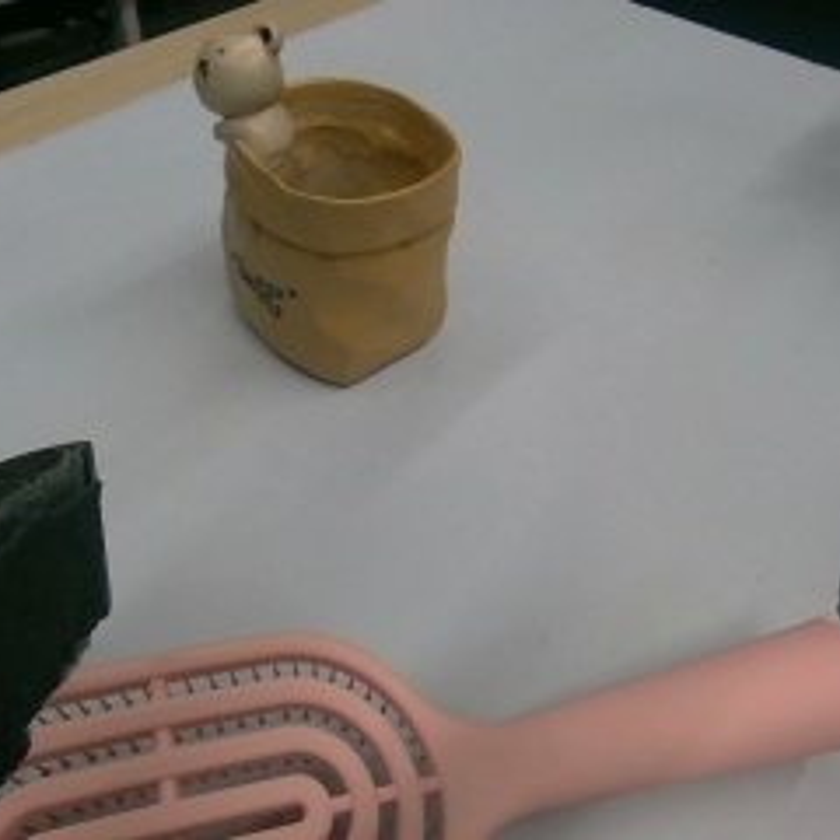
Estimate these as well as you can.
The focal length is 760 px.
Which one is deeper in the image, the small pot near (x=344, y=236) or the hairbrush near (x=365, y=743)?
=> the small pot
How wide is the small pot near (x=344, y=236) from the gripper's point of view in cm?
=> 7.8 cm
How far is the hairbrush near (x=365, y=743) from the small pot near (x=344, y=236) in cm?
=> 13.8 cm
